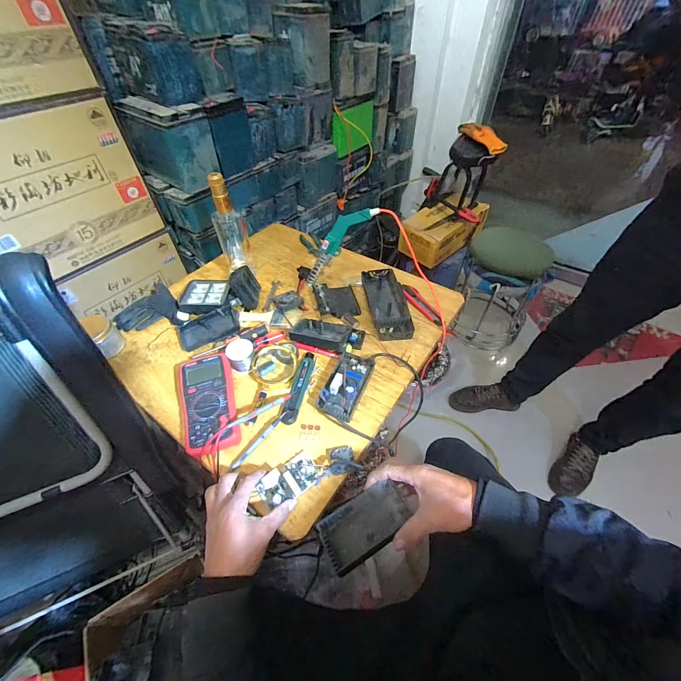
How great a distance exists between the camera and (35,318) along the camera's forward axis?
405 mm

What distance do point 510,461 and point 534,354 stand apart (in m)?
0.414

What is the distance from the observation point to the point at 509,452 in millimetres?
1130

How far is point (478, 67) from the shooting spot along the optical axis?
125.3cm

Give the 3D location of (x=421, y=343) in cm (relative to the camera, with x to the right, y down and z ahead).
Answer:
(17.9, 0.6, 69.4)

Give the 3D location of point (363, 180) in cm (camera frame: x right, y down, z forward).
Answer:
(9.8, -68.9, 135.4)

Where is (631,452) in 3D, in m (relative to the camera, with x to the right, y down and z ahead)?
(0.935, 0.359, 1.007)

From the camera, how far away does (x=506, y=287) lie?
1153 millimetres

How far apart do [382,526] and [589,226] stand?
165.6 centimetres

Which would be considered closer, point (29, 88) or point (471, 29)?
point (29, 88)

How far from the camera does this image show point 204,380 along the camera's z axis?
58.2 centimetres

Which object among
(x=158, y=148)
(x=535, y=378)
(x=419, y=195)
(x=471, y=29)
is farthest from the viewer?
(x=419, y=195)

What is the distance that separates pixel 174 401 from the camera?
616mm

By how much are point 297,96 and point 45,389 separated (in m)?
1.023

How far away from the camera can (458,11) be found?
1.160 m

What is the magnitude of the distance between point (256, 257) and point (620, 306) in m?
0.920

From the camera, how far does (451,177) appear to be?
1476 millimetres

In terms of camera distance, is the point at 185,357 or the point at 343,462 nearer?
the point at 343,462

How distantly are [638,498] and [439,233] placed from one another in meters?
1.147

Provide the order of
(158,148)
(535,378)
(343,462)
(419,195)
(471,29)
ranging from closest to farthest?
(343,462), (158,148), (535,378), (471,29), (419,195)

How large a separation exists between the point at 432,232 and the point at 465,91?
56.4 centimetres

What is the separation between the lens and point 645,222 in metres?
0.602
